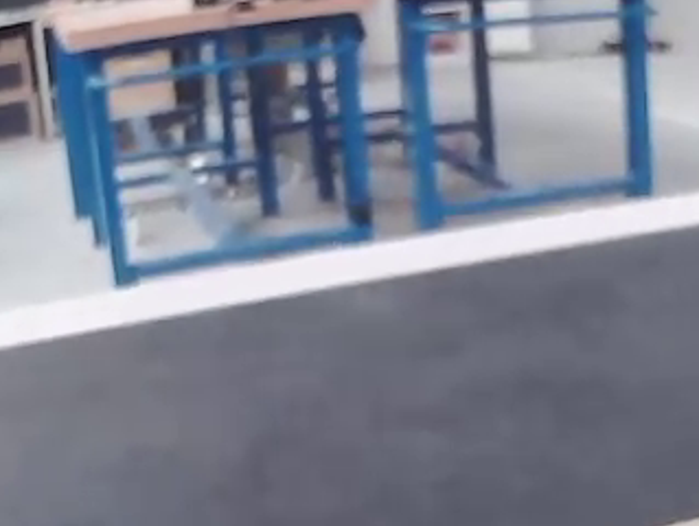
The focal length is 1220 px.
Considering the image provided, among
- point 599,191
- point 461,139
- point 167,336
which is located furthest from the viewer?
point 461,139

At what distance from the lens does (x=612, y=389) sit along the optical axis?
2.436 feet

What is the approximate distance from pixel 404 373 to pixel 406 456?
129 mm

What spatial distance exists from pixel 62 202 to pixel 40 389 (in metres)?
4.354

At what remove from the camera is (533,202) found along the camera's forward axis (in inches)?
145.59

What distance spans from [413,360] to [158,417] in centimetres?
17.8

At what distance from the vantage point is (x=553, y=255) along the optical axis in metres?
1.041

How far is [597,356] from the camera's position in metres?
0.799

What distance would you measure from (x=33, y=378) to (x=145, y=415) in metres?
0.140

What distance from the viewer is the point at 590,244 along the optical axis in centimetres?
106.1

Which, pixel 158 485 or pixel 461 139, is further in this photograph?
pixel 461 139

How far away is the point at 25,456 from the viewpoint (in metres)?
0.730

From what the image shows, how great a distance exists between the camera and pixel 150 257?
147.87 inches

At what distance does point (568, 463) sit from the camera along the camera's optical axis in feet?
2.136

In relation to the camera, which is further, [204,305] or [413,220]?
[413,220]

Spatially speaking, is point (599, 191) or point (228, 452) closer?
point (228, 452)

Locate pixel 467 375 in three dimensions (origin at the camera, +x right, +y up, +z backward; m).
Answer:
(0.077, -0.073, -0.787)

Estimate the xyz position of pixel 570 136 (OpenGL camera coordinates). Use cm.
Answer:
(89.0, 51.7, -482.6)

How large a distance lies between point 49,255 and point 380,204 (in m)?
1.208

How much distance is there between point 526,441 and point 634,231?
0.455 m

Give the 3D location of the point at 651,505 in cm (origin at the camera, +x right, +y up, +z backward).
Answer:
(15.4, -12.3, -59.4)

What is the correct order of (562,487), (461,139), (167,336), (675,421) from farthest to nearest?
1. (461,139)
2. (167,336)
3. (675,421)
4. (562,487)

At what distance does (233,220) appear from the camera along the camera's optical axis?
13.760 ft
